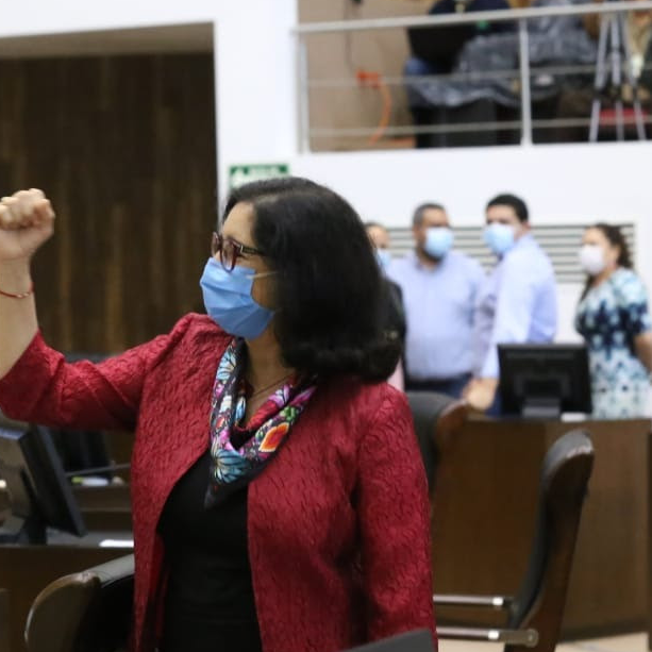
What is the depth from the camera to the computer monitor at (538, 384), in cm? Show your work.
Opposite edges: (498, 380), (590, 380)
Actual size across the view ≈ 33.2 cm
Size in pixels = 590 - 498 = 92 px
Focal length ≈ 1830 px
Distance = focal length · actual size / size in pixels = 1830 · 33.2 / 92 = 660.4 cm
